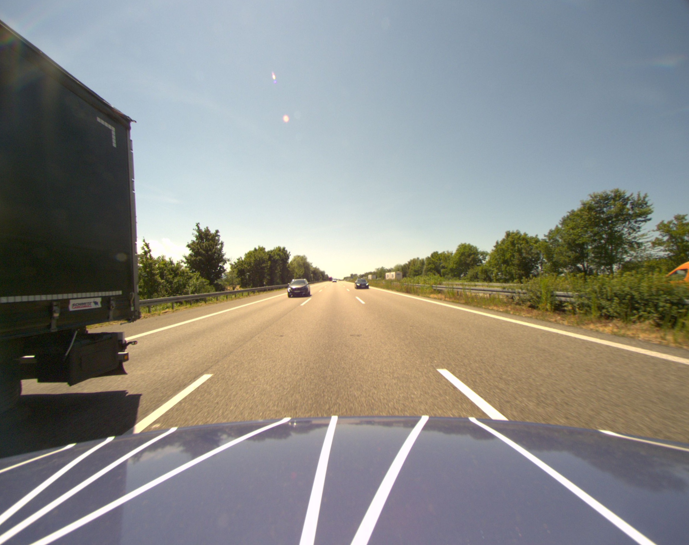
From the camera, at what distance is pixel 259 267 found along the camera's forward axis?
43869mm

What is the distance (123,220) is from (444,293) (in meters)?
20.4

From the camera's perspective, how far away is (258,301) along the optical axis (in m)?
20.3

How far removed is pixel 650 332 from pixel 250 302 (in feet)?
66.0

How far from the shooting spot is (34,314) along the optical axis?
2.53 m

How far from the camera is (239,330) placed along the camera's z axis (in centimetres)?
884

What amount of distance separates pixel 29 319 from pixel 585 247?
146 feet

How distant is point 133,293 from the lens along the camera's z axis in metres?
3.88

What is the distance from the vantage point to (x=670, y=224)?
25.8 metres

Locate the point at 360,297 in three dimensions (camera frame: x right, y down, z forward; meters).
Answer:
(1.21, 2.08, 21.57)

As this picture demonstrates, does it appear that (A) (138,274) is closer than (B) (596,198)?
Yes

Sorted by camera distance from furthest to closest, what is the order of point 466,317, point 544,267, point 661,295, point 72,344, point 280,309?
point 544,267 > point 280,309 > point 466,317 > point 661,295 > point 72,344

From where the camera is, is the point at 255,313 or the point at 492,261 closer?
the point at 255,313

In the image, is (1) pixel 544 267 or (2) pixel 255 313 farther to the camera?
(1) pixel 544 267

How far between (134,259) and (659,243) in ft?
129

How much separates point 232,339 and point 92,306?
4.67 m

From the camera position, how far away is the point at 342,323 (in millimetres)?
9676

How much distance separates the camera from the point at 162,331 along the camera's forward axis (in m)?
9.00

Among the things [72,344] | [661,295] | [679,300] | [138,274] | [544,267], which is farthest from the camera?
[544,267]

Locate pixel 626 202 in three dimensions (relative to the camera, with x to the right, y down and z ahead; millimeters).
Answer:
(29421, -7233, 29566)

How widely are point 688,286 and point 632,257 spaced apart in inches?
1397

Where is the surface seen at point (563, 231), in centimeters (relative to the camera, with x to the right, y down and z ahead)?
(3005, -558, 3848)

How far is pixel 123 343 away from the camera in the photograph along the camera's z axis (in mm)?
3764
